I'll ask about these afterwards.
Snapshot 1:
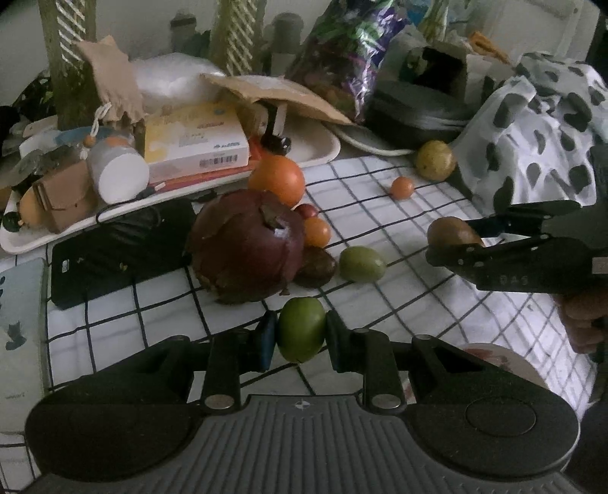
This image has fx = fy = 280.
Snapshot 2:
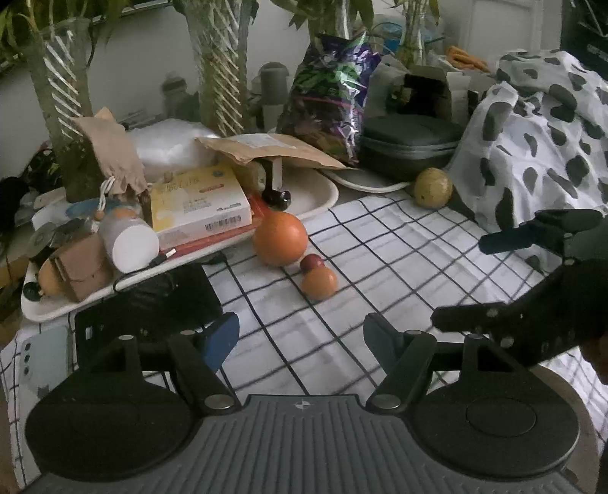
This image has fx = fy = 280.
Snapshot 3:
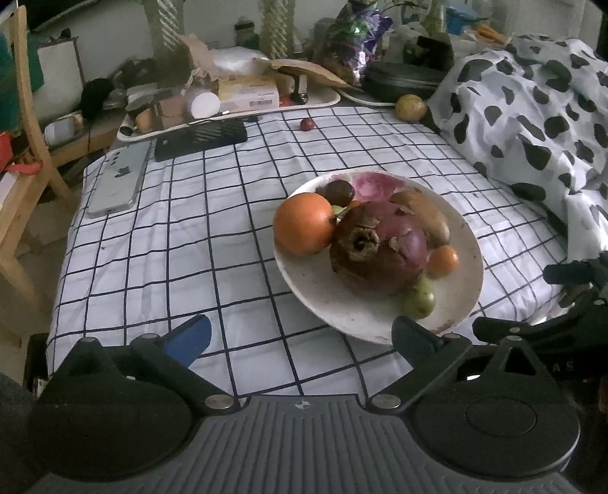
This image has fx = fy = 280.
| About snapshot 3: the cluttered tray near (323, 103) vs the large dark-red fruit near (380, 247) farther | the cluttered tray |
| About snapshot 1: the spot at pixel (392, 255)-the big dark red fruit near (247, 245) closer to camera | the big dark red fruit near (247, 245) |
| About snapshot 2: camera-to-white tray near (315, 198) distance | 35.8cm |
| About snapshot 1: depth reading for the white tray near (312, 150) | 33.0cm |
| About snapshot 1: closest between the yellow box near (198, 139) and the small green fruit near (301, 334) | the small green fruit |
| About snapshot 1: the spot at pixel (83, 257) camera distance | 18.6cm |
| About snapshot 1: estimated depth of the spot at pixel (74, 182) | 18.7cm |
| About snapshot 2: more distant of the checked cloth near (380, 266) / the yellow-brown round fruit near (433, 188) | the yellow-brown round fruit |
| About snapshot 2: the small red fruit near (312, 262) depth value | 25.8cm |
